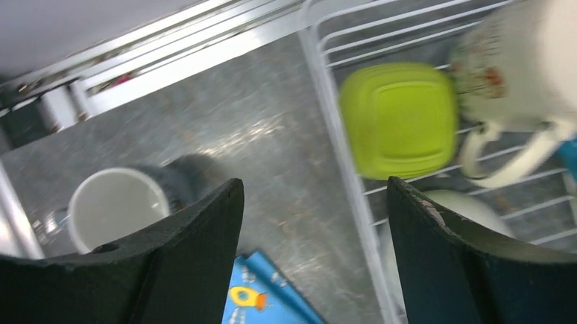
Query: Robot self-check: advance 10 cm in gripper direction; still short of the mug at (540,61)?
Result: nope
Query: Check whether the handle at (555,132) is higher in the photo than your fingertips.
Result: yep
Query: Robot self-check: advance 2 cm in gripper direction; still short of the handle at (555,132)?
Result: yep
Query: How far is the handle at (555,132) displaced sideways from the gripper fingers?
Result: right by 5.7 in
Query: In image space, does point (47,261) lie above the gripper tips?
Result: nope
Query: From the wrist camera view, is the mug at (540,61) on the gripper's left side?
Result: nope
